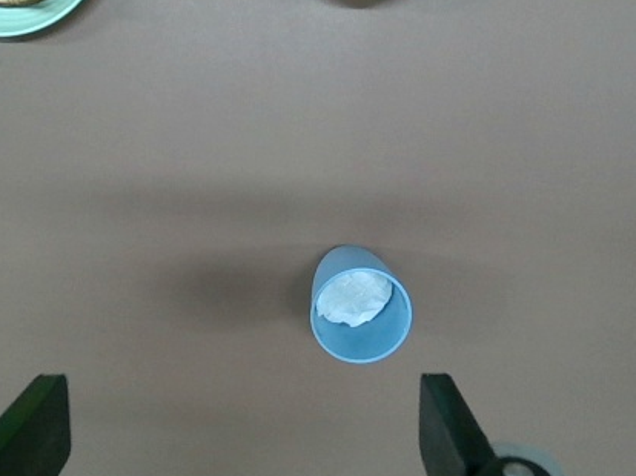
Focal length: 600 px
<question>If the greyer blue cup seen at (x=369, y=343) is the target, is a leftward correction in the camera view the wrong move?</question>
<answer>yes</answer>
<question>Would pushing the greyer blue cup toward the gripper mean moving it rightward in the camera's view?</question>
<answer>no</answer>
